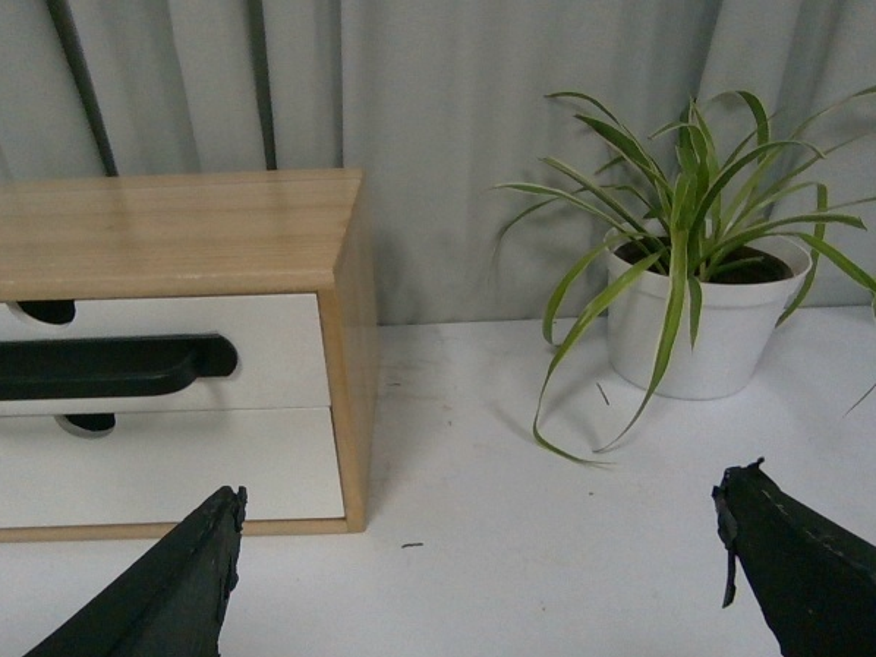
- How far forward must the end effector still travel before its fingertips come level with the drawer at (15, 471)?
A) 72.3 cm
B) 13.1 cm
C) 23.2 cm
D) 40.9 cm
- C)
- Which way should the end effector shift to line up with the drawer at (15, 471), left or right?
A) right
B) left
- B)
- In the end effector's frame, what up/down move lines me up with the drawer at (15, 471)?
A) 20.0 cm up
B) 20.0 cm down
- B)
